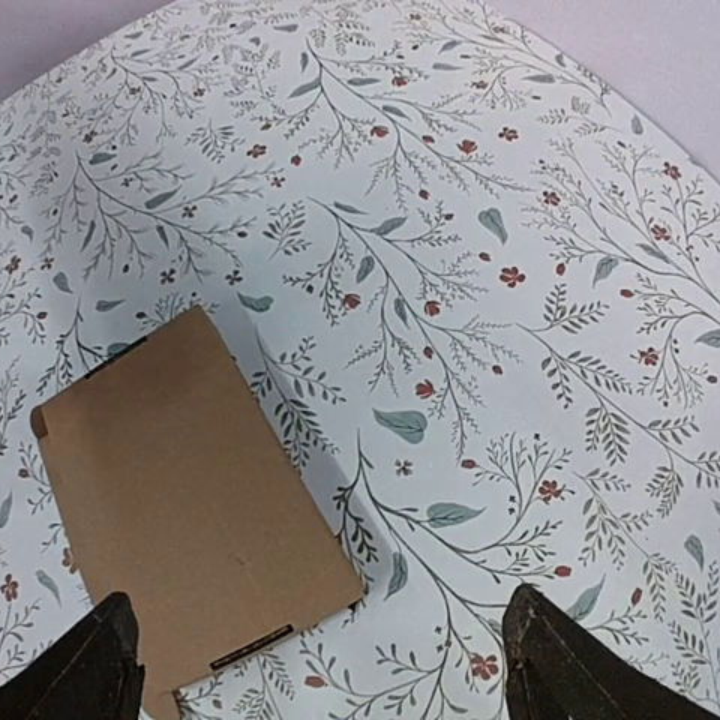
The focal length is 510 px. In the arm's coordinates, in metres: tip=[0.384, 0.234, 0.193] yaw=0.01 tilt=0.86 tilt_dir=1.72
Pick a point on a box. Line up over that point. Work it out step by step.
Box: at (189, 513)
Spot straight below the gripper: (376, 587)
Gap right in the image ≈ -0.098 m
Gap up in the image ≈ 0.041 m
Image right, in the arm's axes = (cos(yaw), sin(yaw)) = (cos(0.01), sin(0.01)) = (1.000, 0.010)
Image up, in the arm's axes = (-sin(yaw), cos(yaw)) = (-0.010, 1.000)
Move = gap right × image right + gap up × image up = -0.098 × (1.000, 0.010) + 0.041 × (-0.010, 1.000) = (-0.098, 0.040) m
Target = tip + move = (0.384, 0.234) + (-0.098, 0.040) = (0.286, 0.274) m
Distance to move = √((-0.098)² + 0.040²) = 0.106 m
Already lined up (within 0.02 m)? 0.106 ≥ 0.02, so no
